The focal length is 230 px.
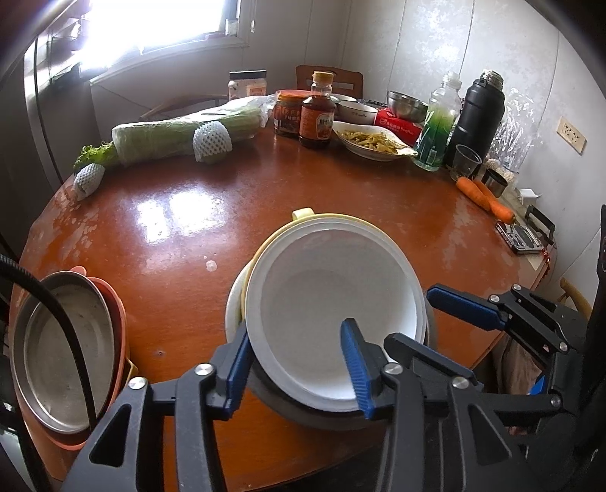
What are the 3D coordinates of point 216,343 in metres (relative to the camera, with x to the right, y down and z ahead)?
(-0.066, 0.062, 0.167)

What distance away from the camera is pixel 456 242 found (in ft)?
0.911

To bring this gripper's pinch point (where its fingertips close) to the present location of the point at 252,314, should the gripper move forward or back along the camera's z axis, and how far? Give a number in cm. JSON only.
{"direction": "back", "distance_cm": 2.9}

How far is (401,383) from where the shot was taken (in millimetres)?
67

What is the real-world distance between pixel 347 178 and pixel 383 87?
1.087 m

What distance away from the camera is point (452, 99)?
29.0cm

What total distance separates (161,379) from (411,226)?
1.062 ft

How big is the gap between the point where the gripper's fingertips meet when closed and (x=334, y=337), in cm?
2.6

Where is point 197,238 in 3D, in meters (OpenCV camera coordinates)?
(-0.111, -0.028, 0.233)

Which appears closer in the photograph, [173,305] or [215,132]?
[173,305]

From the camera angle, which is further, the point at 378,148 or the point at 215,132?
the point at 378,148

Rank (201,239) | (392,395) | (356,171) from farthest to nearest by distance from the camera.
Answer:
(356,171), (201,239), (392,395)

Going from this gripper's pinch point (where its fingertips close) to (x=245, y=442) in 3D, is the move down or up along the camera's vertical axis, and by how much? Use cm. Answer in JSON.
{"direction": "down", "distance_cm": 8.9}

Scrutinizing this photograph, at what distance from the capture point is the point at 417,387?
0.210 ft

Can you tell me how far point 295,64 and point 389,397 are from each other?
158.5 centimetres

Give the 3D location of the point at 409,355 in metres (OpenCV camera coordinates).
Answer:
(0.054, 0.046, 0.101)

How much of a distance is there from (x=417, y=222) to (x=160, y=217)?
33.9 cm

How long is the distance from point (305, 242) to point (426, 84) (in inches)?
45.14

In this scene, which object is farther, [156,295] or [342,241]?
[156,295]

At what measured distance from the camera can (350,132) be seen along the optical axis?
44.7cm

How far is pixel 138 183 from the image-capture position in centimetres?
29.5

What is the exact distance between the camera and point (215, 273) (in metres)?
0.207

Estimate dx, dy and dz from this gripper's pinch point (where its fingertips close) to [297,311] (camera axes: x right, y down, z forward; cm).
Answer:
(-0.2, -0.7, 0.6)

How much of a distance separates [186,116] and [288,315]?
0.415m

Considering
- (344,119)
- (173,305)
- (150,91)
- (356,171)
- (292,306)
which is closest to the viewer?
(292,306)

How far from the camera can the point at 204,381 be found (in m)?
0.072

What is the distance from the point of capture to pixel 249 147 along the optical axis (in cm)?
38.4
